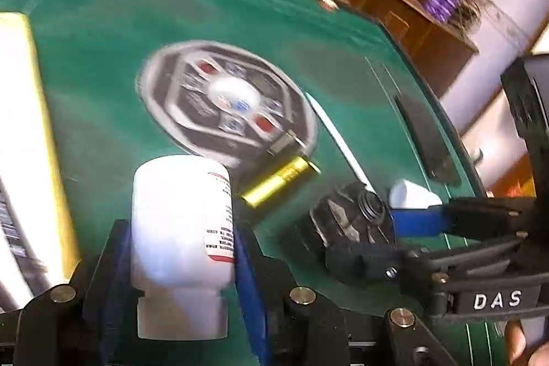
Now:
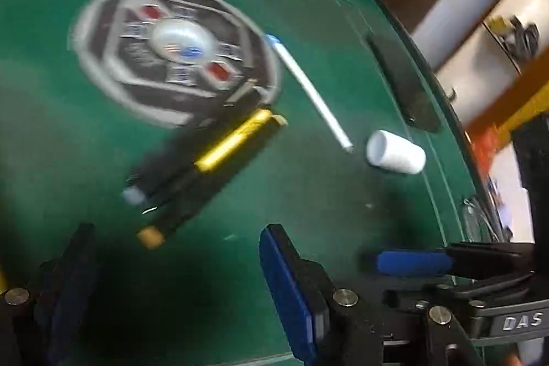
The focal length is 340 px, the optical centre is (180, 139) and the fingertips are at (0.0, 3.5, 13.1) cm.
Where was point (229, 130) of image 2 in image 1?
[270, 174]
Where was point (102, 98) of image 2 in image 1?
[164, 138]
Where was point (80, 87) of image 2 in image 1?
[144, 126]
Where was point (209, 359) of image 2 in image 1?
[243, 365]
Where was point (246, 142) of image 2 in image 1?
[284, 185]
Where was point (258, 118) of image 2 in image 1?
[296, 166]
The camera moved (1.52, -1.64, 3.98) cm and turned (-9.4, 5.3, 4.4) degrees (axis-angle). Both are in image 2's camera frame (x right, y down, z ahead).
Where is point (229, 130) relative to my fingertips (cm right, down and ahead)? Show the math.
In image 1: (270, 174)
Lens distortion: small
Without the rotation = (270, 174) rotated by (9.4, -5.3, -4.4) degrees = (237, 112)
Parallax in y = 112 − 130 = -18 px
Pixels from centre = 112 − 139 = -27 px
Depth = (focal length × move down − pixels from centre × move ahead) / parallax = (340 × (-1.64) − (-27) × 3.98) / (-18) = (-557.6 − (-107.46)) / (-18) = -450.14 / (-18) = 25.0 cm
Right of the camera = (x − centre x) × depth / focal length = (229 − 180) × 25.0 / 340 = 3.6 cm
Down from the camera = (y − centre y) × depth / focal length = (130 − 139) × 25.0 / 340 = -0.7 cm
Offset = (right, down, depth) − fingertips = (3.6, -0.7, 25.0) − (0.0, 3.5, 13.1) = (3.6, -4.2, 11.9) cm
Is that point where the fingertips would close? no
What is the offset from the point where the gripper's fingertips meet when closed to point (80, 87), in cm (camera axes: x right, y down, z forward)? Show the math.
In image 1: (144, 126)
Lens distortion: too large to triangulate
Depth ≈ 24.5 cm
Right of the camera ≈ -7.5 cm
Down from the camera ≈ -3.9 cm
Offset = (right, down, depth) − fingertips = (-7.5, -3.9, 24.5) − (0.0, 3.5, 13.1) = (-7.5, -7.4, 11.4) cm
Is that point where the fingertips would close? no
